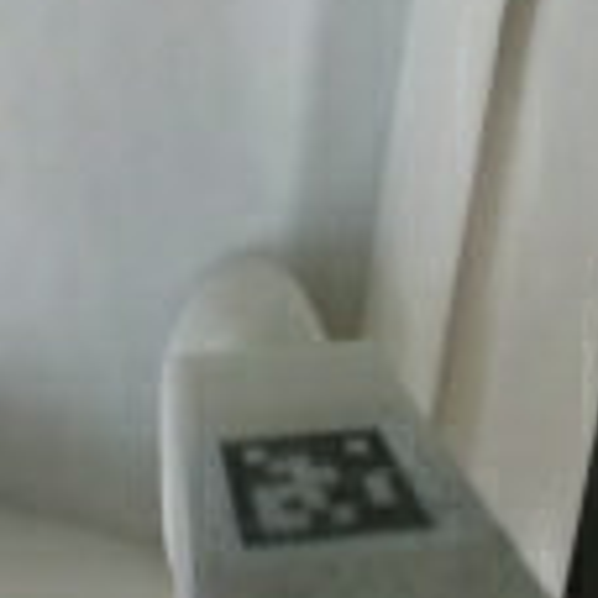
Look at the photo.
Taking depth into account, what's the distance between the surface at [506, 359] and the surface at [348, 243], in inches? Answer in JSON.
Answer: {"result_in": 1.3}
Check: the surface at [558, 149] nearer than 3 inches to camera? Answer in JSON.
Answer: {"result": false}
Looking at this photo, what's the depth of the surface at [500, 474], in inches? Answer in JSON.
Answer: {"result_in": 5.5}
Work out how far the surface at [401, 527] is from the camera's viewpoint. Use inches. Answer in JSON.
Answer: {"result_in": 3.3}
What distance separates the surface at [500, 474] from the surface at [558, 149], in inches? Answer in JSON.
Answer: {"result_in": 1.2}
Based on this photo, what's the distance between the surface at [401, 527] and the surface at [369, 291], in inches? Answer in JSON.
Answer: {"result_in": 2.9}
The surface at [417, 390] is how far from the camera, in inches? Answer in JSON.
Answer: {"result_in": 5.3}
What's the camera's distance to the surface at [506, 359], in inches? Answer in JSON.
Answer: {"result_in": 5.4}
